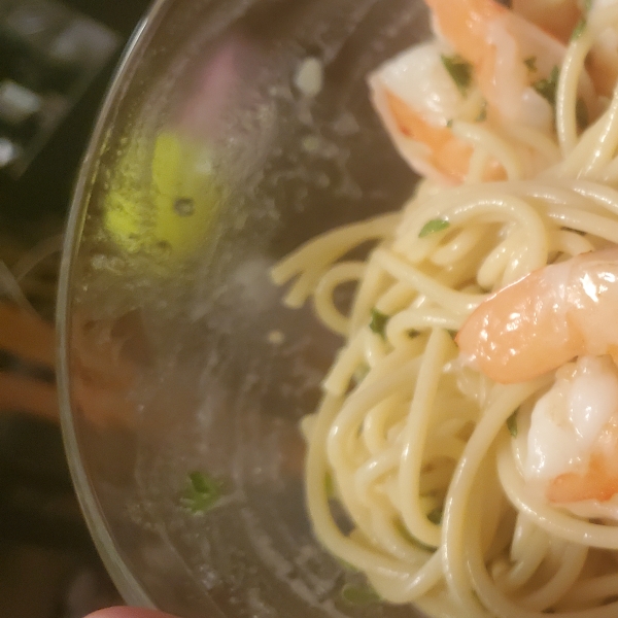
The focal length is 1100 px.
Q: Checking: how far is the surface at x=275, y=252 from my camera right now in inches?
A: about 9.4 inches
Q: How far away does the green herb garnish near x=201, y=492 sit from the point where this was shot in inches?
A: about 8.6 inches
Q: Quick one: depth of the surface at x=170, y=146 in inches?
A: about 8.9 inches
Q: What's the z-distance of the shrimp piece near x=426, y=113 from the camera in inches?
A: about 8.7 inches
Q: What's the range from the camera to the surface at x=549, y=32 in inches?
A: about 8.5 inches
